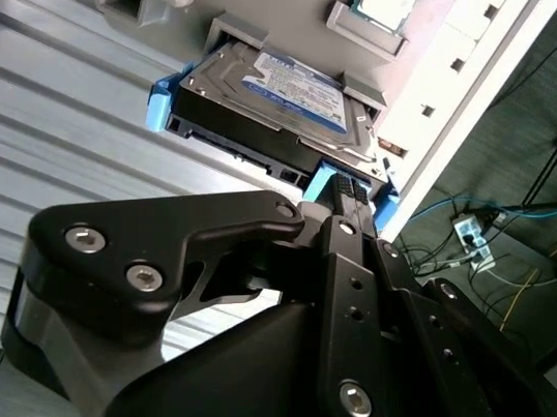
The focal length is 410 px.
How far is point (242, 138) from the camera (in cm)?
18.0
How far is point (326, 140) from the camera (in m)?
0.192
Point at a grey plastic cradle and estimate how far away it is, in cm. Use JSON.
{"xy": [357, 31], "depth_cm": 28.4}
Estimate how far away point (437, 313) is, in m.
0.098
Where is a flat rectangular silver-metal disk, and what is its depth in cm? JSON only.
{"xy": [288, 87], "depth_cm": 23.1}
